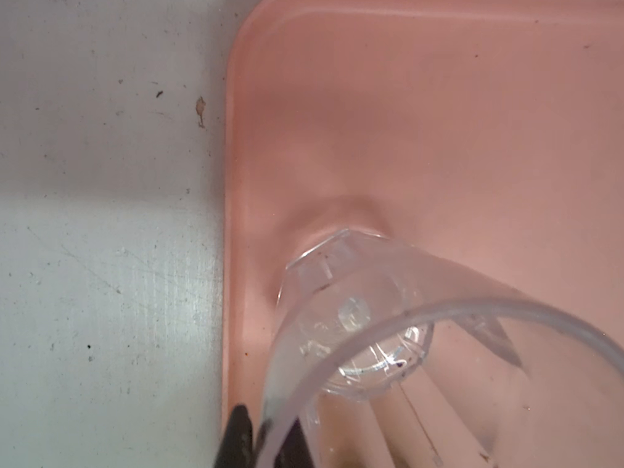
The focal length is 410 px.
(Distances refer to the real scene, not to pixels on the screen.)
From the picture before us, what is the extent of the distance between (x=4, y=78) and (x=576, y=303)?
0.253 m

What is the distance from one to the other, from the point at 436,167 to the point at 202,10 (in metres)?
0.108

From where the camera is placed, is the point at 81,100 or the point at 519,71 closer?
the point at 81,100

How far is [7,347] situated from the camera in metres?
0.166

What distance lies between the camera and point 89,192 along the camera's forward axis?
0.507 ft

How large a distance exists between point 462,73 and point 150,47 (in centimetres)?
12.0

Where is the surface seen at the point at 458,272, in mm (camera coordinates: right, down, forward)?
(60, 14, 186)

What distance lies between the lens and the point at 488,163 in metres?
0.178

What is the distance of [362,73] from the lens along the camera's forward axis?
0.519ft

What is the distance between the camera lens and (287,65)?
0.151 metres

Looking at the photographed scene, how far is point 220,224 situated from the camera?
0.168 m

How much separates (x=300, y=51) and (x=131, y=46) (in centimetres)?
6.3

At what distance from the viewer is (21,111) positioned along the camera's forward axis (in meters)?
0.141

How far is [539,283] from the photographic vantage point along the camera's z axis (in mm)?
198

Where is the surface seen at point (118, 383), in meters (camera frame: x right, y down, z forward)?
(-0.086, 0.061, 0.180)

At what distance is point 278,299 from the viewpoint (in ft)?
0.586

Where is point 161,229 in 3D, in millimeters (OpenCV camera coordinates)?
(-62, -2, 164)

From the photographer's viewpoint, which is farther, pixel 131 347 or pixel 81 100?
pixel 131 347

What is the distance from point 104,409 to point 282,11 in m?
0.174

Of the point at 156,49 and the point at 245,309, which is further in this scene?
the point at 245,309

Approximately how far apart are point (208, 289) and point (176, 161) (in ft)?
0.173
